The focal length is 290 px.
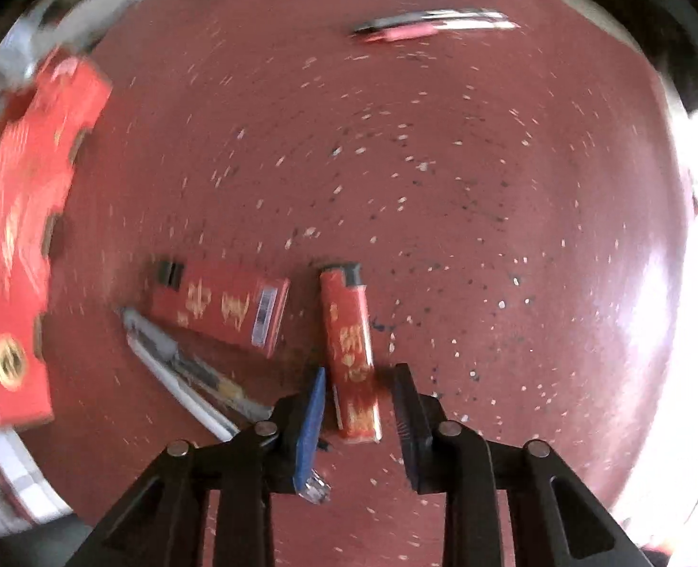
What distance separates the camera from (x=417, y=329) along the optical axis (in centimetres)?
16.0

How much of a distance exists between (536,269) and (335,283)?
0.419 ft

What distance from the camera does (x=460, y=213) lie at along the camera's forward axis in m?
0.167

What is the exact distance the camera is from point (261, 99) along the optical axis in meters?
0.185

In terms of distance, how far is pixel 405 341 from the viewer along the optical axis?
0.523 feet

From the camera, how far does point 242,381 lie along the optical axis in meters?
0.159

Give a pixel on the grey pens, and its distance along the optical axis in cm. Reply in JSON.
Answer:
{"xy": [163, 373], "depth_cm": 15.6}

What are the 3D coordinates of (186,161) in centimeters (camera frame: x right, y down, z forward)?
(-12.1, -9.2, 18.1)

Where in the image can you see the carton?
(22, 238)

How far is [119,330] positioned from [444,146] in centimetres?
26.7

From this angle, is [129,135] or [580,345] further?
[129,135]

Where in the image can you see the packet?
(222, 305)

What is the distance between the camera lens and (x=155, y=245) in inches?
6.84

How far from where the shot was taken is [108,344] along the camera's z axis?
0.167 meters

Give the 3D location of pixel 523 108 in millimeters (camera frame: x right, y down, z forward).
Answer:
(139, -144, 176)

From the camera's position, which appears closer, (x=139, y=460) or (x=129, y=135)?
(x=139, y=460)

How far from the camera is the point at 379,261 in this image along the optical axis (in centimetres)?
16.5

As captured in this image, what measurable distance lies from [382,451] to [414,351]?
6.2 centimetres

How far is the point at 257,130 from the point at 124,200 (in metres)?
0.123

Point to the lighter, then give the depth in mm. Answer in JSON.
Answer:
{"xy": [351, 334], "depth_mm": 149}

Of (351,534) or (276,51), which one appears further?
(276,51)
